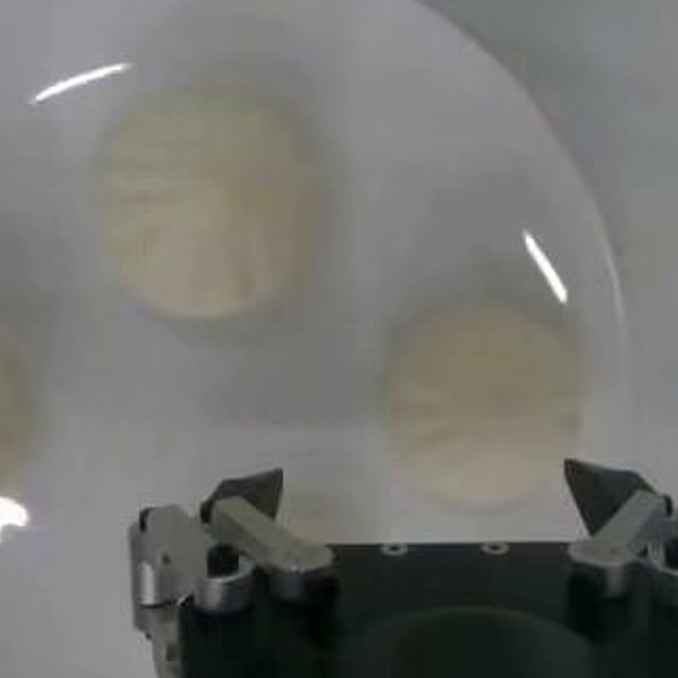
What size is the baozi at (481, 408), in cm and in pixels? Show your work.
Real size ≈ 8.5 cm
Edge pixels: (481, 305), (481, 503)
Size in the image = 503 - 305 = 198 px
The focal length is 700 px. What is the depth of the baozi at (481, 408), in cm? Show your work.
Depth = focal length * real size / size in the image = 700 * 8.5 / 198 = 30.1 cm
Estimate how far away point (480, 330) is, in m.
0.293
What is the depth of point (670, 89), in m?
0.322
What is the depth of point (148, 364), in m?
0.252
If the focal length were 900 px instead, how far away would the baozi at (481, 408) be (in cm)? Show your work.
Depth = focal length * real size / size in the image = 900 * 8.5 / 198 = 38.6 cm
